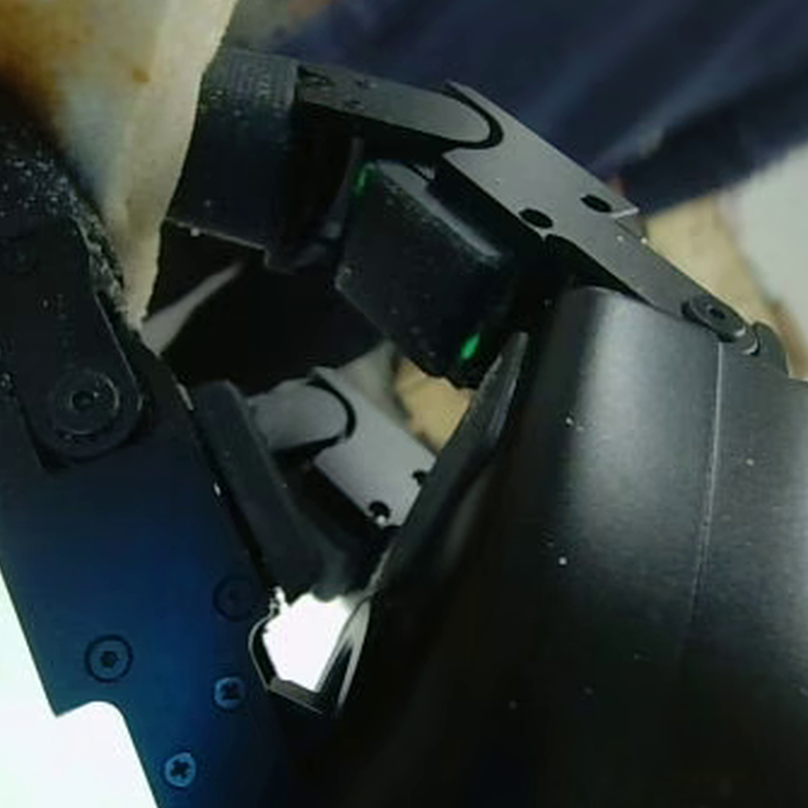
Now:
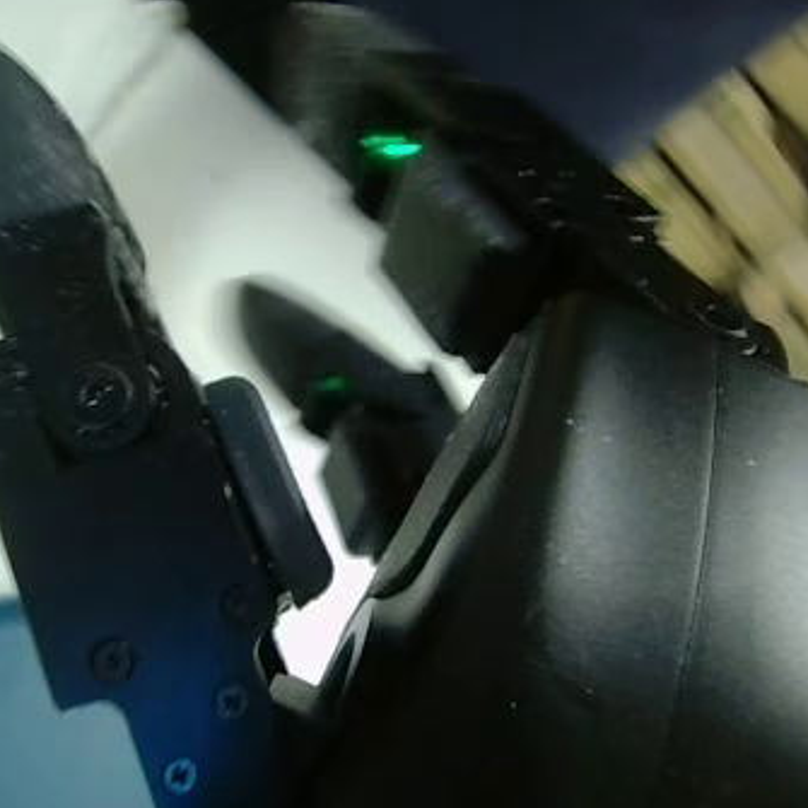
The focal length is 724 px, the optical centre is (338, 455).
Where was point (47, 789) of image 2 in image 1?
out of view
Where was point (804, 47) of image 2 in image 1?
hidden
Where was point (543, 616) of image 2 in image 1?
on the gripper
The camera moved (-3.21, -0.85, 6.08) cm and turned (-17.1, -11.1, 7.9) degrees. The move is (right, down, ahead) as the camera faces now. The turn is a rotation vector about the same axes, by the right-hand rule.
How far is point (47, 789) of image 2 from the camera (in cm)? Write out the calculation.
Match in image 1: out of view, so can't triangulate
Depth by eye ~ 23.7 cm
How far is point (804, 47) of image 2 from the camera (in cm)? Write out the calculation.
Match in image 1: hidden, so can't triangulate
Depth by eye ~ 226.0 cm
